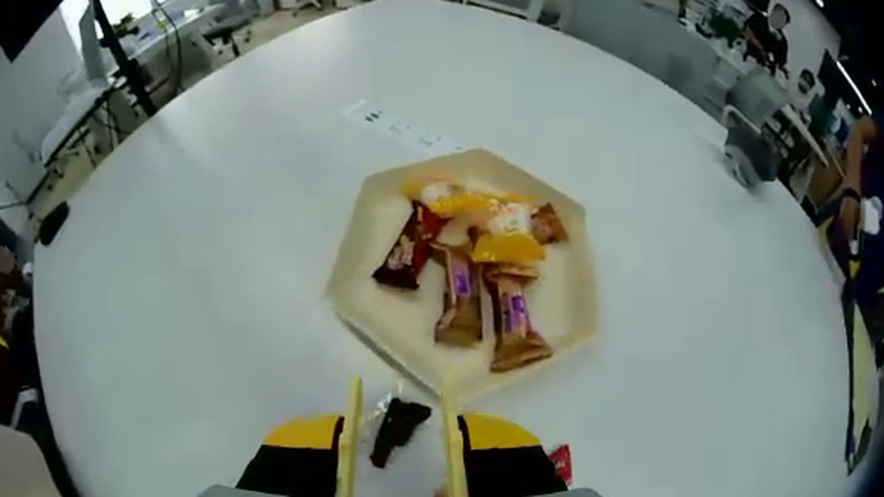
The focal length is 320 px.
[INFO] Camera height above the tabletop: 9.0 inches.
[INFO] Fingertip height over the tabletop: 3.5 inches.
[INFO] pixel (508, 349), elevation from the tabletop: 0.9 inches.
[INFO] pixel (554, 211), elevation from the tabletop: 0.7 inches.
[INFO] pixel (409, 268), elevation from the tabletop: 0.8 inches.
